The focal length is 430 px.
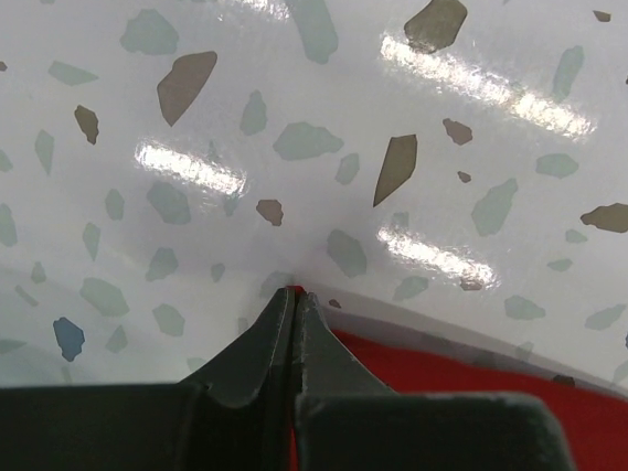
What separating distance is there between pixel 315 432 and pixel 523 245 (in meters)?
0.14

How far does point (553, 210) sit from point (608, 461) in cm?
12.4

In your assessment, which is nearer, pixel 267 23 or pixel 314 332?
pixel 314 332

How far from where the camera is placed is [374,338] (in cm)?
17.2

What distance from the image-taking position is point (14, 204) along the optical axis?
15.6 centimetres

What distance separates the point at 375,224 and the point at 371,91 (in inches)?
1.79

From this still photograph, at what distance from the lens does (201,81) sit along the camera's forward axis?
5.34 inches

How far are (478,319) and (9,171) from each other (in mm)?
180

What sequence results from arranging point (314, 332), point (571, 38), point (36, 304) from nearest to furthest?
point (314, 332) → point (571, 38) → point (36, 304)

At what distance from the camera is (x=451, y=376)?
0.566 ft

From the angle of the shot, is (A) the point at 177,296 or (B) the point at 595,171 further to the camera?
(A) the point at 177,296

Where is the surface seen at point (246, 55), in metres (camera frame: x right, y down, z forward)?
(-0.021, -0.056, 0.132)

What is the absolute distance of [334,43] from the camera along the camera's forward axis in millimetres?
130

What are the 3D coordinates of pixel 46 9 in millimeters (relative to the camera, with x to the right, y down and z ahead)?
(-81, -69, 129)

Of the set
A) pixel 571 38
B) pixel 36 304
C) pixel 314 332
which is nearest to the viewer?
pixel 314 332

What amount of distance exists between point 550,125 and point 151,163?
133mm

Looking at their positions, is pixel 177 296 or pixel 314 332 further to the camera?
pixel 177 296

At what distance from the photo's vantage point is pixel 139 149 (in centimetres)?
14.6

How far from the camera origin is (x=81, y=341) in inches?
7.05

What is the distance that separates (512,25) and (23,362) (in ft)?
0.74

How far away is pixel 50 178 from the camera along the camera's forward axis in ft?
0.49

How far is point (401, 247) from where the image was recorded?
0.511 ft

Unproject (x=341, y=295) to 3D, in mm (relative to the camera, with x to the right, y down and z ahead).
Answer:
(11, 23, 165)
